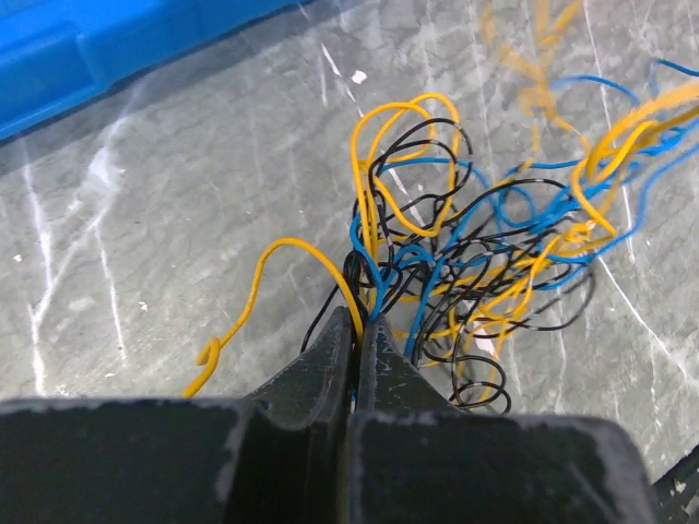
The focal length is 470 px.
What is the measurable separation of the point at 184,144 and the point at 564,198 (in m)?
0.188

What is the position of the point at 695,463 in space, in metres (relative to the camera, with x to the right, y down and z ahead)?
(0.187, 0.109, 0.240)

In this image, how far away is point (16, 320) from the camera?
19.1 cm

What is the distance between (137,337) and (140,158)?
7.5cm

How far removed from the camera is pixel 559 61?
252 millimetres

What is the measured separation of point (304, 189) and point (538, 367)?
0.472 feet

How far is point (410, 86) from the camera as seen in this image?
0.233m

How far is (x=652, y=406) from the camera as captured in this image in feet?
0.780

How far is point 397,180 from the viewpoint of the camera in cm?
22.6

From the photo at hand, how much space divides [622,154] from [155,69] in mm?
241

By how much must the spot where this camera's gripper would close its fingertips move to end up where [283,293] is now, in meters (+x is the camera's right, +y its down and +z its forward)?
(-0.033, -0.005, 0.061)

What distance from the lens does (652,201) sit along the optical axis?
0.828ft

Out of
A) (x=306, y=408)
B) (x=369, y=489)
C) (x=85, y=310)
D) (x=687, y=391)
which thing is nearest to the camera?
(x=369, y=489)

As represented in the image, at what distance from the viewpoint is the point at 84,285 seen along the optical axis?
0.645 ft

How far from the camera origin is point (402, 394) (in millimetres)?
82

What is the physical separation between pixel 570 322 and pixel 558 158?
0.087 m

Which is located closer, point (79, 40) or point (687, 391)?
point (79, 40)

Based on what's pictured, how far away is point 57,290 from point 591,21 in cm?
30.2

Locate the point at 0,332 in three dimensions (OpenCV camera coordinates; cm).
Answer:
(-13.4, 2.7, 18.9)

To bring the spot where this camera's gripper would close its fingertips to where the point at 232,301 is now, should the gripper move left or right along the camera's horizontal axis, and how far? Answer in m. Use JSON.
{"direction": "left", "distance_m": 0.055}

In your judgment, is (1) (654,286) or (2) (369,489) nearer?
(2) (369,489)

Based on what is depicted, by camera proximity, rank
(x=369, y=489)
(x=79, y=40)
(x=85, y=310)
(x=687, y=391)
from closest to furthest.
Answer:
(x=369, y=489)
(x=79, y=40)
(x=85, y=310)
(x=687, y=391)

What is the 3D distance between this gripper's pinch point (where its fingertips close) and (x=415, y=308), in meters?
0.074

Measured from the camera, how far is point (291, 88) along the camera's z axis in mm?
222

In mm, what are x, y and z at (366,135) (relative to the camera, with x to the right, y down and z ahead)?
(8, -60, 226)

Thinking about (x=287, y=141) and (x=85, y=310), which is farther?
(x=287, y=141)

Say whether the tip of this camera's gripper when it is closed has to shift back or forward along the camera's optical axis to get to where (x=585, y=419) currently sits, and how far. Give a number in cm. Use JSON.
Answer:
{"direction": "back", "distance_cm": 11.7}
